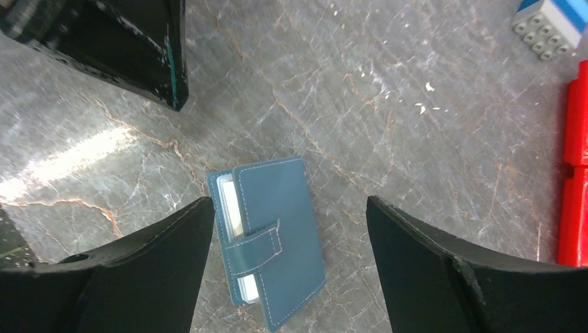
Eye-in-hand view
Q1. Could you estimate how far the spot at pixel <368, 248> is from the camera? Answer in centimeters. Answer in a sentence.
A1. Relative to the camera, the spot at pixel <368, 248> sits at a depth of 26.9 centimeters.

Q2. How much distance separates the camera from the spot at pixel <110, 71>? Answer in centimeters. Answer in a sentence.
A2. From the lens, the spot at pixel <110, 71> is about 12.2 centimeters away.

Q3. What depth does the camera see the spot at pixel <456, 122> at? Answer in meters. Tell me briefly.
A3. The spot at pixel <456, 122> sits 0.307 meters from the camera.

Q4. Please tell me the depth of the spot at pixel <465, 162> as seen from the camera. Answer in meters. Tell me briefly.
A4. The depth of the spot at pixel <465, 162> is 0.308 meters.

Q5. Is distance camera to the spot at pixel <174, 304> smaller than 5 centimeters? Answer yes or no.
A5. No.

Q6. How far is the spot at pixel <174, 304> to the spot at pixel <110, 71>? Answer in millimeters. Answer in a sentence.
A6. The vector from the spot at pixel <174, 304> to the spot at pixel <110, 71> has a length of 95 millimeters.

